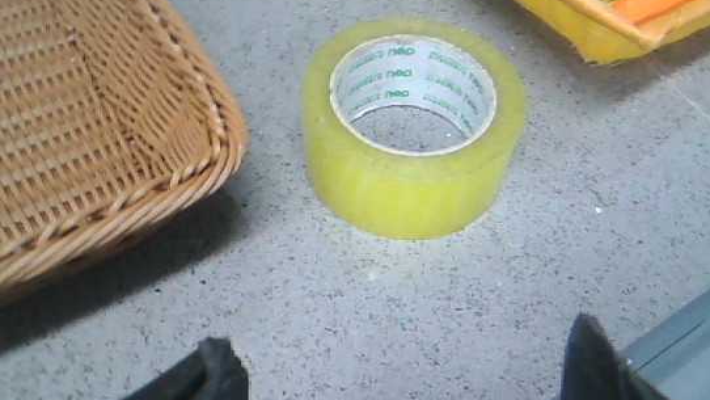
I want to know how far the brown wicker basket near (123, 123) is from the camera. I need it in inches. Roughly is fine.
around 13in
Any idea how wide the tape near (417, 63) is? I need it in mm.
around 103mm
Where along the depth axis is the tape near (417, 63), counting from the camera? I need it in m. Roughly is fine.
around 0.35m
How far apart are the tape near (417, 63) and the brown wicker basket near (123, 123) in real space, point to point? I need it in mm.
around 156mm
